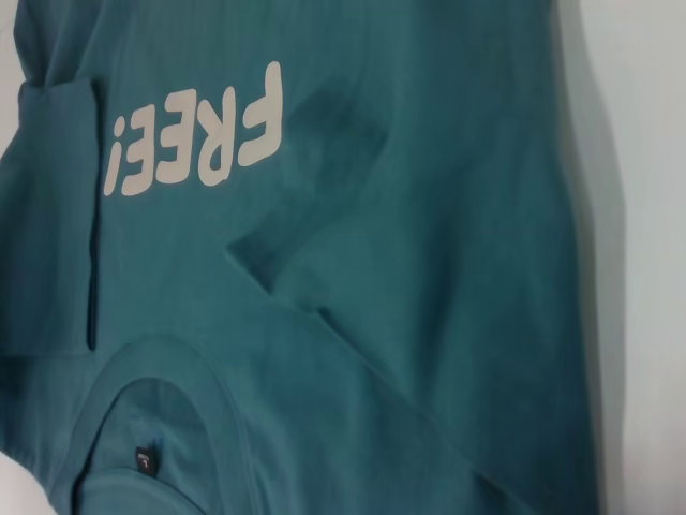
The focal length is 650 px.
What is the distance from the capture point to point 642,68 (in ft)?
0.644

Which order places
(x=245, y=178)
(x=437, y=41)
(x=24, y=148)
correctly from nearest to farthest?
1. (x=437, y=41)
2. (x=245, y=178)
3. (x=24, y=148)

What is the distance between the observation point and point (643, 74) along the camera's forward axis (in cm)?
19.6

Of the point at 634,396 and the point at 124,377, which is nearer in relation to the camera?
the point at 634,396

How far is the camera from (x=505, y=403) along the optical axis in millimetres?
197

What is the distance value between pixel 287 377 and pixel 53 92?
0.323m

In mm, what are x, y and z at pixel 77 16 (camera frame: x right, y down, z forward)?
(-198, -179, 479)

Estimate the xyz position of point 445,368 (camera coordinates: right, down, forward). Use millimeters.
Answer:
(31, 34, 208)

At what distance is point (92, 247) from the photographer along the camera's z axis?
423mm

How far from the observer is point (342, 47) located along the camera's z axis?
0.925 feet

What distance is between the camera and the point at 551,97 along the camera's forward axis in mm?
208

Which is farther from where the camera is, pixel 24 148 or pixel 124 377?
pixel 24 148

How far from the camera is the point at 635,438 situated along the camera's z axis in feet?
0.607

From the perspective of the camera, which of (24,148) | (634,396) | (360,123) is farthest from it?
(24,148)

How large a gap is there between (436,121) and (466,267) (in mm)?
51

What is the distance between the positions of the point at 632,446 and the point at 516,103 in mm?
109

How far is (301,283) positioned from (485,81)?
0.344ft

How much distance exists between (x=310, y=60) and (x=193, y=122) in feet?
0.310

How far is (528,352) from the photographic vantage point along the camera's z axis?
19.6 cm

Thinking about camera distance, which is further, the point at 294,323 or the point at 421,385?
the point at 294,323

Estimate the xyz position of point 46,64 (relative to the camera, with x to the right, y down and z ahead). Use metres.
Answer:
(-0.235, -0.153, 0.510)

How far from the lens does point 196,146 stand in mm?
355

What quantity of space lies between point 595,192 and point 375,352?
90 mm
